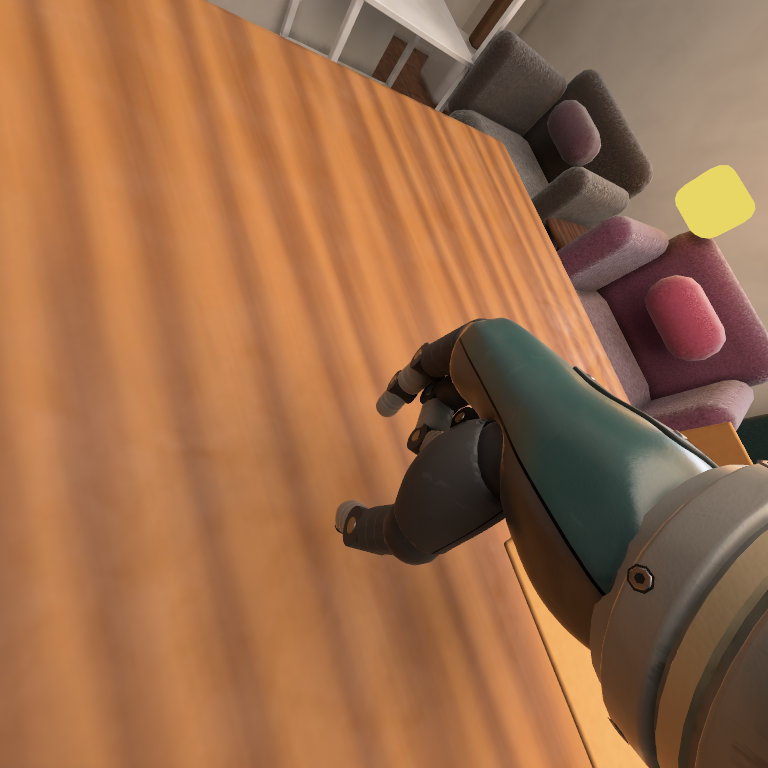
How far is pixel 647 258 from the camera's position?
1541mm

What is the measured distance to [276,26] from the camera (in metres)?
1.659

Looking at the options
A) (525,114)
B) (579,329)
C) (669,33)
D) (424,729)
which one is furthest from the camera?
(669,33)

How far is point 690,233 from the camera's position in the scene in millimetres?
1529

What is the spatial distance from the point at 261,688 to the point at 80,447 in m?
0.144

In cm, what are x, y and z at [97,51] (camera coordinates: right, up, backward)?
(-19.4, 22.6, -24.4)

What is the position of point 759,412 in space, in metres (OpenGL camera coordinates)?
(2.319, -0.176, -2.215)

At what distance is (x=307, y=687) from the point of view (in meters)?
0.185

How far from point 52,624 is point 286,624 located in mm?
98

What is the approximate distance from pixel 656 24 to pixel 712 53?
0.423 meters

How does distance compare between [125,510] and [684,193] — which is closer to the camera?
[125,510]

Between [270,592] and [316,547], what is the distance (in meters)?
0.033

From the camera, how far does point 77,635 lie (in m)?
0.146

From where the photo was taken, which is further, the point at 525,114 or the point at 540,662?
the point at 525,114

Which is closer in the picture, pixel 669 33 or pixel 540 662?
pixel 540 662

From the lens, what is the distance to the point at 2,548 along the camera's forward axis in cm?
14.3

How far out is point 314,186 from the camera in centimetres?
31.9

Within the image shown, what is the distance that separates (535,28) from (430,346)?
3.979m

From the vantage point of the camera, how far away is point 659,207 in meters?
2.413

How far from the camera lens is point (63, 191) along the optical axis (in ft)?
0.660

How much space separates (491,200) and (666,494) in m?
0.549

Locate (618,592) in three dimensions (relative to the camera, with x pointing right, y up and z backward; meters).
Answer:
(0.039, -0.035, -0.060)

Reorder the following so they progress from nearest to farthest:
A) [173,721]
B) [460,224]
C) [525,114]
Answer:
1. [173,721]
2. [460,224]
3. [525,114]
